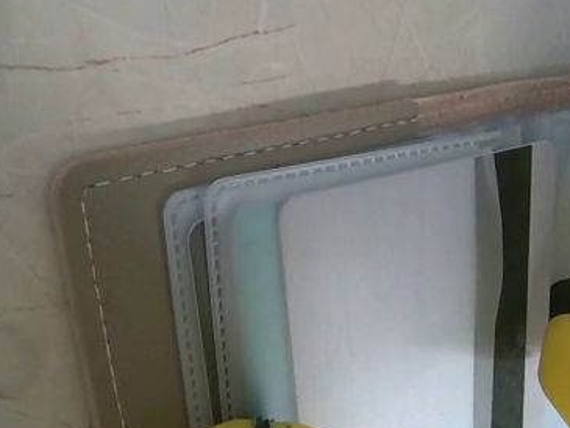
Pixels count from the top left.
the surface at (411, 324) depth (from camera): 4 inches.
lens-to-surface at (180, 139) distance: 3 inches.
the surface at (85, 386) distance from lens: 3 inches.
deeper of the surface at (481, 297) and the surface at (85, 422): The surface at (481, 297).
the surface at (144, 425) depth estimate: 4 inches.
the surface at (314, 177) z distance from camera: 4 inches.
